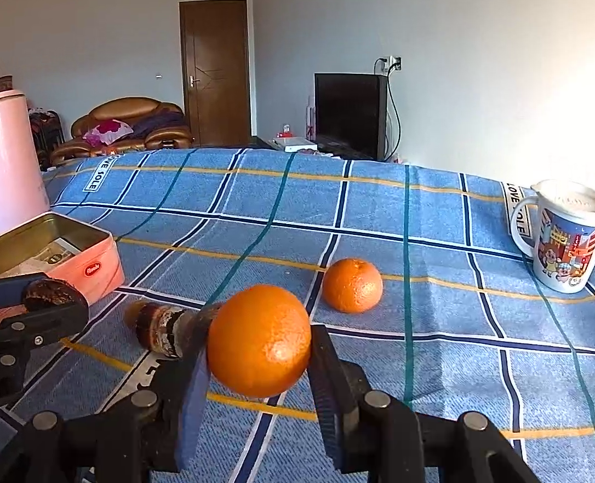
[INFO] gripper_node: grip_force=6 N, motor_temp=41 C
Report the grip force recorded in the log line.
The grip force recorded is 6 N.
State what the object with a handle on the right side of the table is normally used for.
Holding drinks
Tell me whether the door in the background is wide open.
No, the door in the background is closed.
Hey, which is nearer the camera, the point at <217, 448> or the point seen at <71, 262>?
the point at <217, 448>
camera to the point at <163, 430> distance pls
6.5 centimetres
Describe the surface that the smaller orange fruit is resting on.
A blue plaid tablecloth
